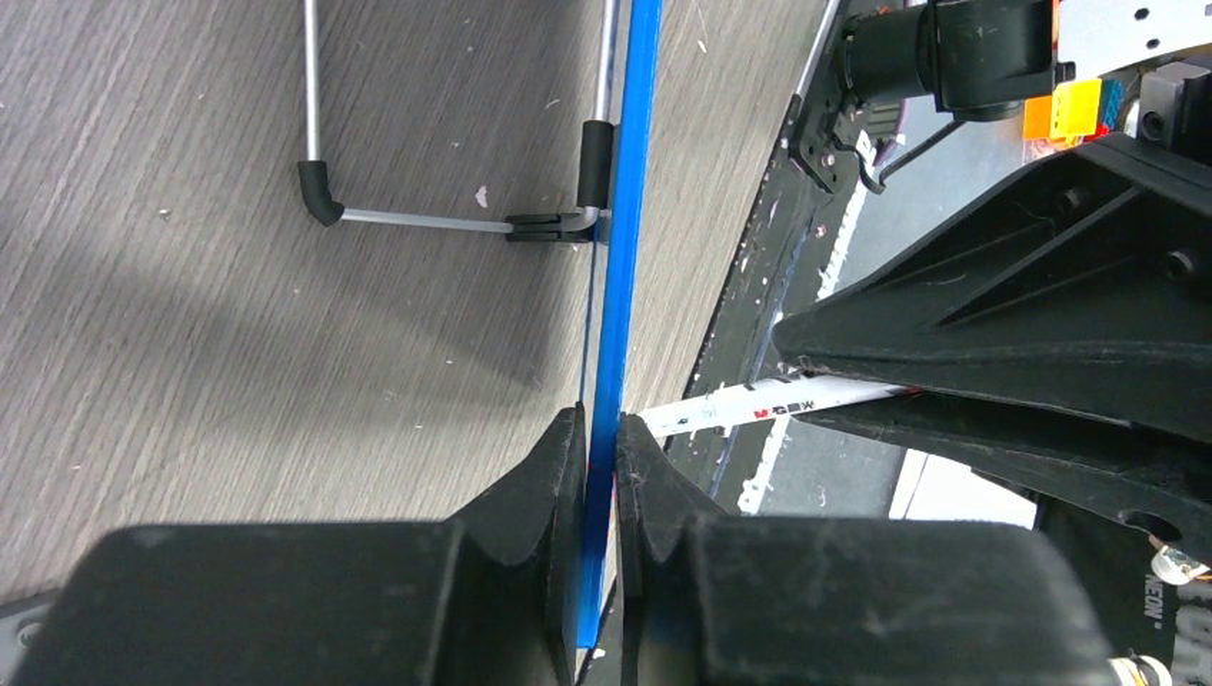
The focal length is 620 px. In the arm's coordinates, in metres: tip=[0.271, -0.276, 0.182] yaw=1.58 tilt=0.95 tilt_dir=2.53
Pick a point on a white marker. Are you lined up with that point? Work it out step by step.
White marker: pixel (796, 393)
Going straight down, the gripper lands at: (363, 344)
Error right in the picture ≈ 0.041 m
Error up in the picture ≈ 0.006 m (measured in the arm's xy plane; from this camera angle, the point appears below the landing spot)
Picture right, in the arm's axes = (cos(yaw), sin(yaw)) = (cos(1.58), sin(1.58)) = (-0.009, 1.000)
Picture up, in the arm's axes = (-sin(yaw), cos(yaw)) = (-1.000, -0.009)
Move = error right * picture right + error up * picture up = 0.041 * (-0.009, 1.000) + 0.006 * (-1.000, -0.009) = (-0.006, 0.041) m
Target = tip + move = (0.271, -0.276) + (-0.006, 0.041) = (0.265, -0.235) m
Distance to move = sqrt((-0.006)^2 + 0.041^2) = 0.041 m
Lined up (within 0.02 m)? 0.041 >= 0.02, so no
